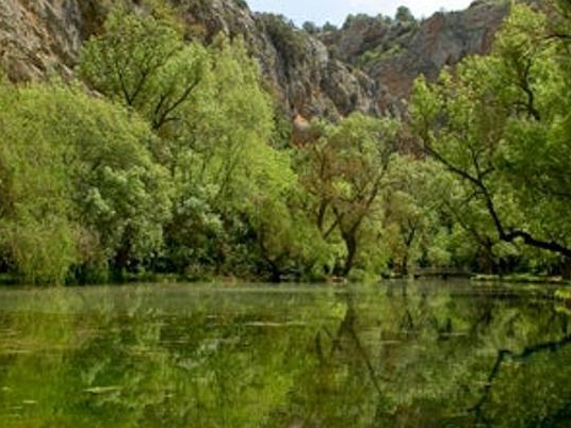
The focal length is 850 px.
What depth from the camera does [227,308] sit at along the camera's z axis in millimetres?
23388

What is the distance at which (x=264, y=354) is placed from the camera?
12.3 meters

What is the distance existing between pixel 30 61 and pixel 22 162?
17858 millimetres

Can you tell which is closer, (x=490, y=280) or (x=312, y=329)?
(x=312, y=329)

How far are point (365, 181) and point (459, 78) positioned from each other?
24.6 metres

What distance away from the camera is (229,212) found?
1990 inches

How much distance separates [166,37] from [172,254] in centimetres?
1290

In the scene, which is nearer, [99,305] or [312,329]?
[312,329]

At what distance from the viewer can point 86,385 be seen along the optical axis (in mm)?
8851

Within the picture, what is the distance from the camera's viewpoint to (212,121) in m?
50.0

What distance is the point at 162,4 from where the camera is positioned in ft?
249

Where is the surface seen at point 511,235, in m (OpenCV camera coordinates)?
(8.31, 0.80, 31.09)

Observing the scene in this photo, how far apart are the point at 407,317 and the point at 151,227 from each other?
22507mm

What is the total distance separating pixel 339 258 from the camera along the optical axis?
57.8m

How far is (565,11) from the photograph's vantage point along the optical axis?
23.7 meters

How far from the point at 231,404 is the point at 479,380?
3.54 meters

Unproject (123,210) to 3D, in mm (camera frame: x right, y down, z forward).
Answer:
(-7772, -179, 40592)

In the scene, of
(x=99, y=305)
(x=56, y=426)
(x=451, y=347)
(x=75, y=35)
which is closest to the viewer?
(x=56, y=426)

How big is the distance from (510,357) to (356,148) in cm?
4480

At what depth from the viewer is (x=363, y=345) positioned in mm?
14053

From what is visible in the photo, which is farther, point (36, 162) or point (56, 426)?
point (36, 162)

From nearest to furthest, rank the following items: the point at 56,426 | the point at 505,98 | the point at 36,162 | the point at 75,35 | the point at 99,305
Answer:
the point at 56,426 → the point at 99,305 → the point at 505,98 → the point at 36,162 → the point at 75,35

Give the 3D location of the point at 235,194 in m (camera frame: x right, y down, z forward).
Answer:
(-2.94, -1.17, 50.32)
